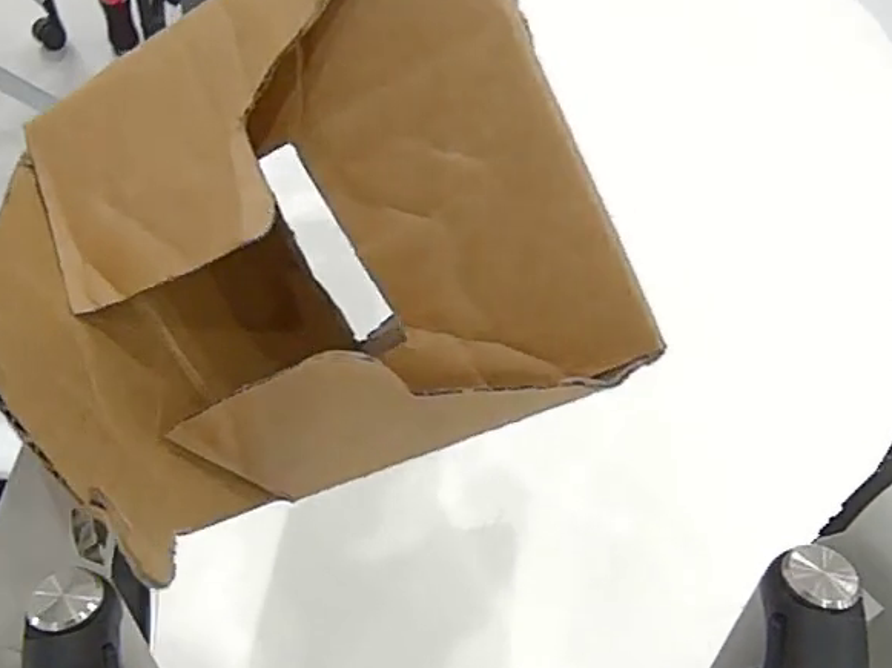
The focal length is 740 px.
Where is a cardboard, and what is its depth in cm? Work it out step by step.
Location: (152, 326)
Edges: (175, 23), (374, 471)
Size in pixels = √((374 - 175)² + (471 - 23)²) = 490 px
Physical size ≈ 7.7 cm
Depth = focal length × physical size / size in pixels = 740 × 7.7 / 490 = 11.6 cm
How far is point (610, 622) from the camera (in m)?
0.352
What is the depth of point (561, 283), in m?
0.120
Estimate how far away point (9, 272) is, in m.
0.111
